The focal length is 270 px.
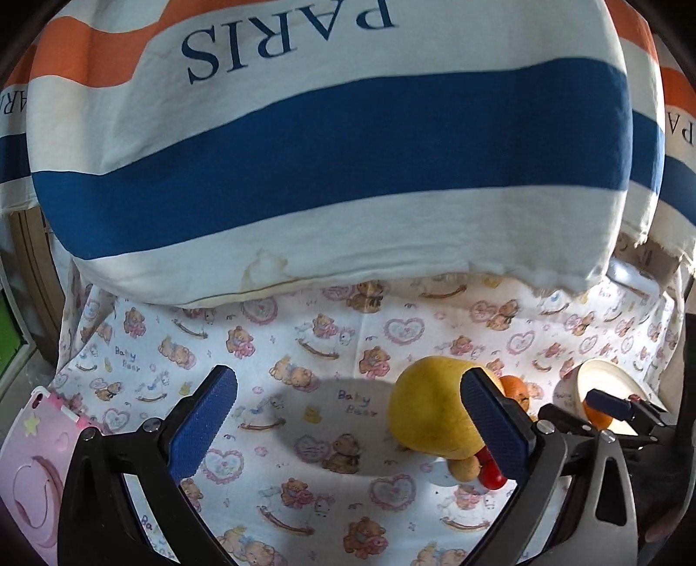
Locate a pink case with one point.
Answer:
[31, 470]

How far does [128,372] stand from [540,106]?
0.411 m

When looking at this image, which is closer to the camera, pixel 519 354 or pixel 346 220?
pixel 346 220

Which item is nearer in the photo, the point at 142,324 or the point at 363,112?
the point at 363,112

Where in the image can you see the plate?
(605, 379)

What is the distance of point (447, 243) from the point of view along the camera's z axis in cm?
12.9

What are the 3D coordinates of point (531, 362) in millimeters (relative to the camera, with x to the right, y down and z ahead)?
(214, 84, 248)

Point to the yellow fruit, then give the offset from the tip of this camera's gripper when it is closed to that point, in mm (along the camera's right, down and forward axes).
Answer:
(431, 409), offset (52, 38, 16)

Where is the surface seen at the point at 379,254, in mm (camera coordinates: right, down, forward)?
(17, -19, 138)

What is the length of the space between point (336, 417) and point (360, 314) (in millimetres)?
93

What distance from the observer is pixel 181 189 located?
0.416 feet

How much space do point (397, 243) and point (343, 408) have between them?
0.523 ft

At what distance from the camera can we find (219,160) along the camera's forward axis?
0.123 metres

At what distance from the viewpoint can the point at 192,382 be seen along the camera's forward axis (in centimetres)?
22.6

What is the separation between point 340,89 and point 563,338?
0.324m

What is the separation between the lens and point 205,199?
13.0 centimetres

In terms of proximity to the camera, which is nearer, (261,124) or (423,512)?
(261,124)

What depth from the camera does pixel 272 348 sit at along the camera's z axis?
0.245 m

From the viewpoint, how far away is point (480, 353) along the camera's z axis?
9.50 inches

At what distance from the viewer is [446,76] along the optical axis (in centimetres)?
9.3
